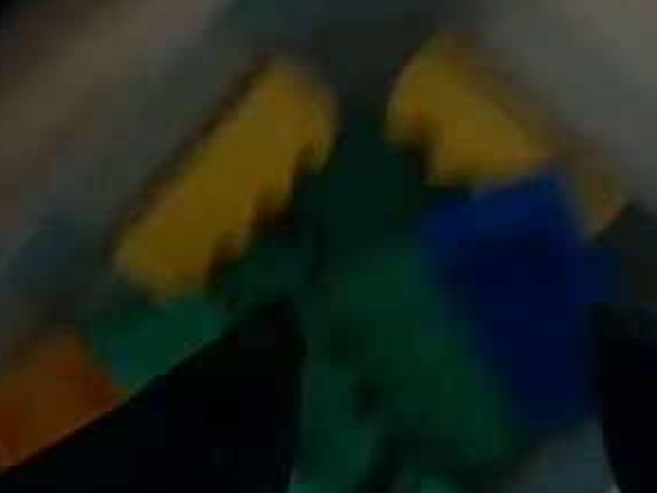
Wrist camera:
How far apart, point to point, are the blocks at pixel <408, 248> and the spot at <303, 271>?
2.7cm
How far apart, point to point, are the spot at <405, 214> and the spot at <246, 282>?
4.4cm
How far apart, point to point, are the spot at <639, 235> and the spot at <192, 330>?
13.3cm
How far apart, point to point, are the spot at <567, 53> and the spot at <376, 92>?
5.8cm
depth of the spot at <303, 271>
18.9cm
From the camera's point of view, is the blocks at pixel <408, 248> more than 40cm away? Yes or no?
No
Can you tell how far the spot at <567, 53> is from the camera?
21.1cm
